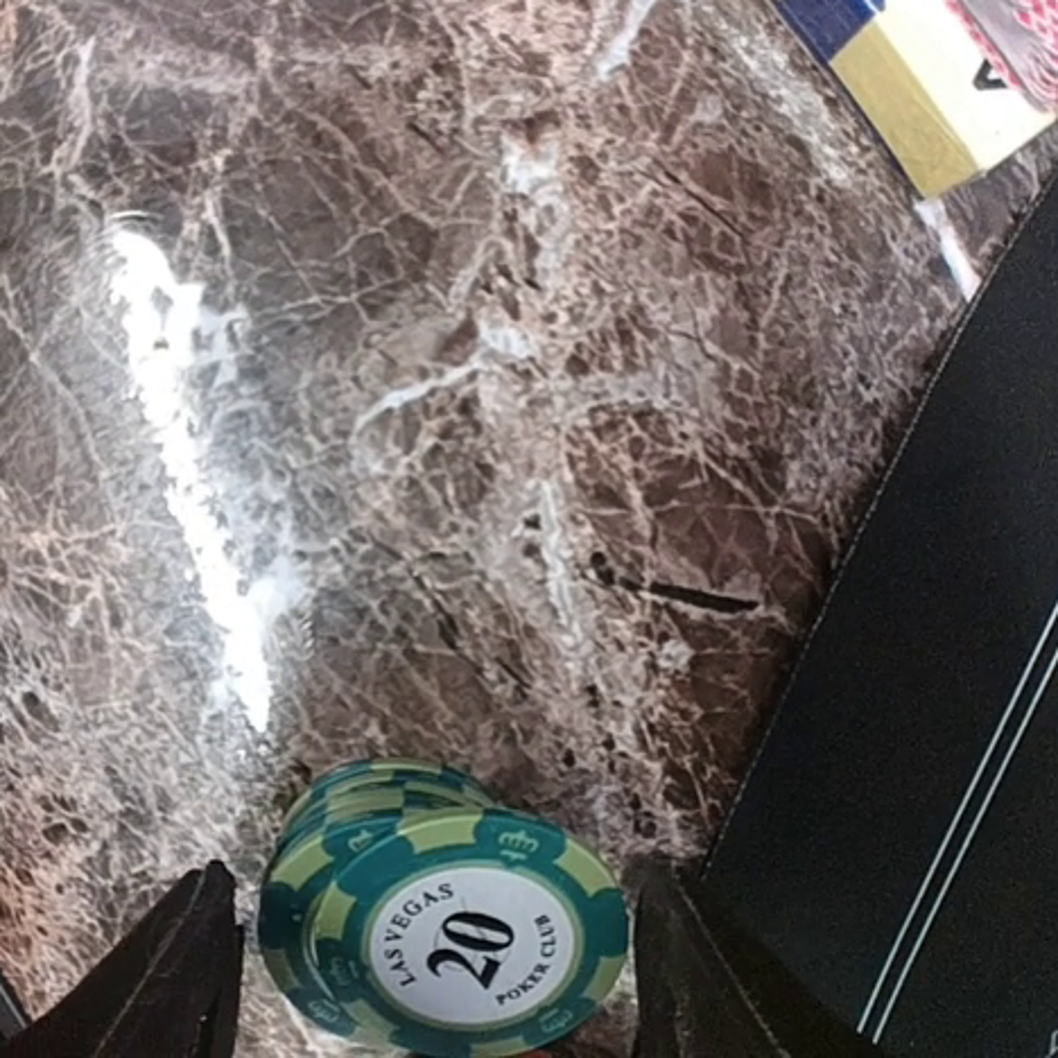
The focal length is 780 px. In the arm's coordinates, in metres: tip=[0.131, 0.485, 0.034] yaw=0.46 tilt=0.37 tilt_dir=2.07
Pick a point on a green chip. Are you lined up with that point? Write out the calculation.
Green chip: pixel (469, 934)
Spot straight below the gripper: (438, 909)
Offset right in the picture ≈ 0.004 m
Offset up in the picture ≈ 0.002 m
Picture right, in the arm's axes = (cos(yaw), sin(yaw)) = (cos(0.46), sin(0.46)) = (0.896, 0.444)
Picture up, in the arm's axes = (-sin(yaw), cos(yaw)) = (-0.444, 0.896)
Move = offset right × picture right + offset up × picture up = 0.004 × (0.896, 0.444) + 0.002 × (-0.444, 0.896) = (0.003, 0.004) m
New position = tip + move = (0.131, 0.485) + (0.003, 0.004) = (0.134, 0.489) m
Distance to move = √(0.003² + 0.004²) = 0.005 m
Lined up (within 0.02 m)? 0.005 < 0.02, so yes
